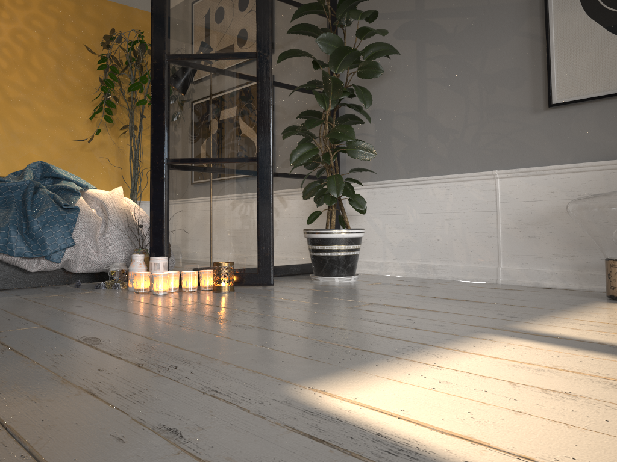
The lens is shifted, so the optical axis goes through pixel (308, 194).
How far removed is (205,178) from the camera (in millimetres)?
2777

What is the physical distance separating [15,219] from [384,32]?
2079 millimetres

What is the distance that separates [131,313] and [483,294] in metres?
1.47

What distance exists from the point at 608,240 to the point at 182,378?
5.80 feet

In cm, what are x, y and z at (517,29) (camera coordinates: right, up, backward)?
(110, 87, -280)

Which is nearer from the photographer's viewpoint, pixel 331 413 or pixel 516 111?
pixel 331 413

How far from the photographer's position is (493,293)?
237 centimetres

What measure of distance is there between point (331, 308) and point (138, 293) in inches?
40.6

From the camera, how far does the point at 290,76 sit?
3471mm

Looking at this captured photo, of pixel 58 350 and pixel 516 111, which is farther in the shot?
pixel 516 111

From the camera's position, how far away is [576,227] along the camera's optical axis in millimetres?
2553

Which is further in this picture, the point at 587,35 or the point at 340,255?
the point at 340,255

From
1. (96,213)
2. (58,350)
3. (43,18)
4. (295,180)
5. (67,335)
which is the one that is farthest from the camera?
(43,18)

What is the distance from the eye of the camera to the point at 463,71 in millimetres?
3034

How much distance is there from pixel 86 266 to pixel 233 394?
2.17 m

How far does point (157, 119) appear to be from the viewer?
110 inches

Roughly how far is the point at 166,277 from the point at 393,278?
1344mm

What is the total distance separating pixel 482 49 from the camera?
2.95m

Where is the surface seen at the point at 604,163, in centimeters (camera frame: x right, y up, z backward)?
(136, 14, -245)

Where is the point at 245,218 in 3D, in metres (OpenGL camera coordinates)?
(-0.33, -0.12, -2.75)

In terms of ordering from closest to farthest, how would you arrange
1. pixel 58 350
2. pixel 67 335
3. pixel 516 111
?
pixel 58 350
pixel 67 335
pixel 516 111

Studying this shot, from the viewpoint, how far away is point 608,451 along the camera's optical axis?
72 centimetres

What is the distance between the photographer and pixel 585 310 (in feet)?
6.24
